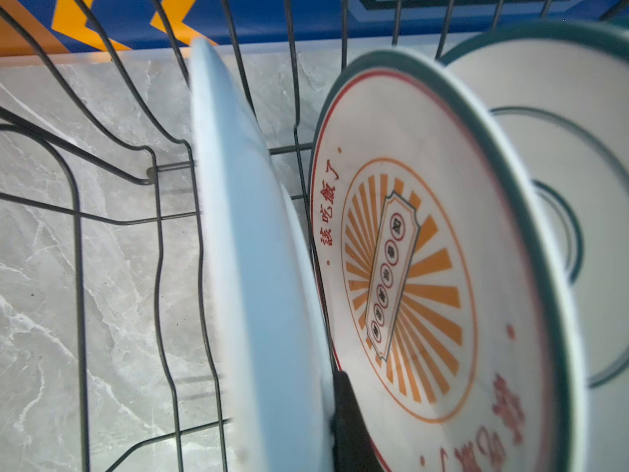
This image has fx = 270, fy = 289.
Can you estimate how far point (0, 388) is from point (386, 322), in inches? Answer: It comes to 10.9 inches.
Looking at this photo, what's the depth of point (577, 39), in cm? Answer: I'd say 7.4 centimetres.
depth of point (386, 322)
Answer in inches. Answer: Somewhere near 5.3 inches.
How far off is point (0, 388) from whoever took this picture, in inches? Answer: Its depth is about 8.0 inches.
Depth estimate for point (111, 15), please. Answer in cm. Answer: Close to 23.4 centimetres.
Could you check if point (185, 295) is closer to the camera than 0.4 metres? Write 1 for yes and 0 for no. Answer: 1
